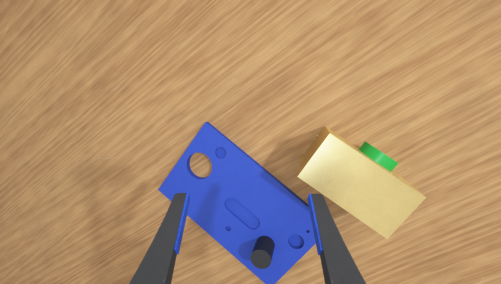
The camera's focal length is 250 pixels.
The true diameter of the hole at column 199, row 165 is 3.5 cm.
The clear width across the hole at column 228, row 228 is 0.7 cm.
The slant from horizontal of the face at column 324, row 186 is 0°.
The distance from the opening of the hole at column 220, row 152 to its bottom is 0.3 cm.
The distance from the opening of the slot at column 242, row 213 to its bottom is 0.3 cm.
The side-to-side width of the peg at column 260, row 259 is 2.4 cm.
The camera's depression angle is 74°.
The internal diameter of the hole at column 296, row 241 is 1.9 cm.
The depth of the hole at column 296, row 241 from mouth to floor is 0.6 cm.
